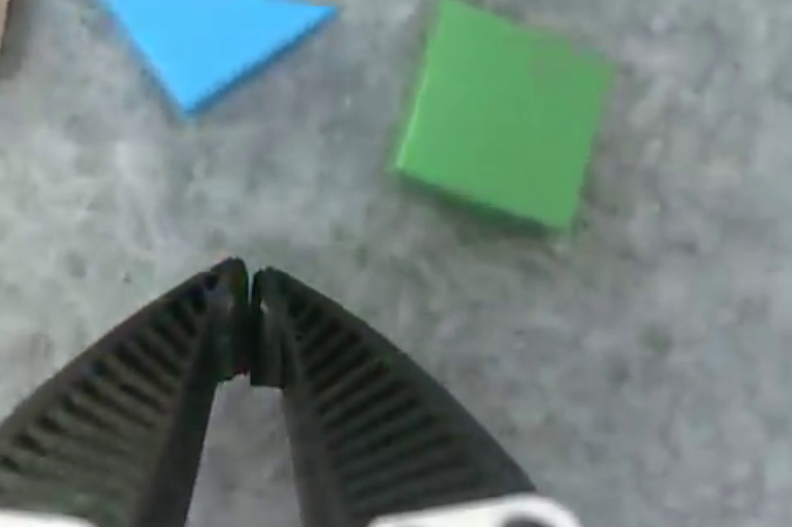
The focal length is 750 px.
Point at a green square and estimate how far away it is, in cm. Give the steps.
Location: (509, 98)
Edges: (418, 85), (591, 142)
Size in the image = √((591 - 418)² + (142 - 85)²) = 182 px
True size ≈ 3.5 cm
Depth = focal length · true size / size in the image = 750 · 3.5 / 182 = 14.4 cm
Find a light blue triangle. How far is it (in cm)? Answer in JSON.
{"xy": [202, 32], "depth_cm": 13.4}
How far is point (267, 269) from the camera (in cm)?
12.7
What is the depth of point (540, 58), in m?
0.142
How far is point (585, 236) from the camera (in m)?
0.150
